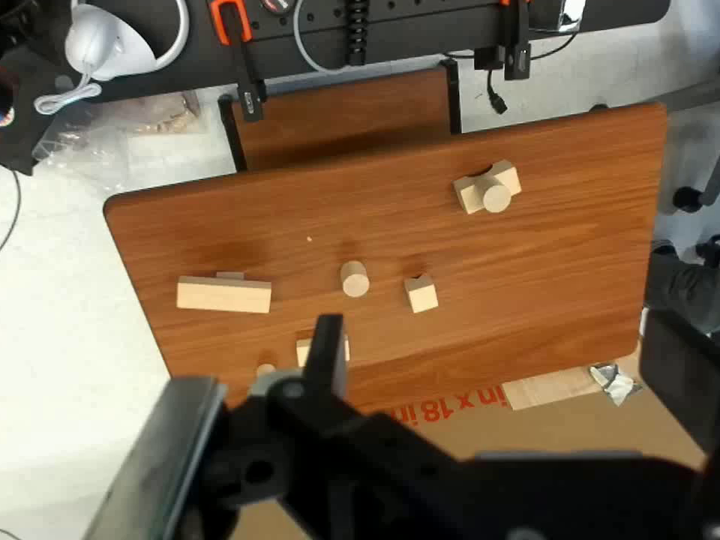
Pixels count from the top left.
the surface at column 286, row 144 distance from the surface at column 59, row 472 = 1.34 m
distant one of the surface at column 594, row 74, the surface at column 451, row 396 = The surface at column 594, row 74
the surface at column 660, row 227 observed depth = 1.52 m
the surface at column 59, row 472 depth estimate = 1.70 m
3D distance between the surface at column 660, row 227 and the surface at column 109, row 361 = 1.57 m
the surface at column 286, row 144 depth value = 0.95 m
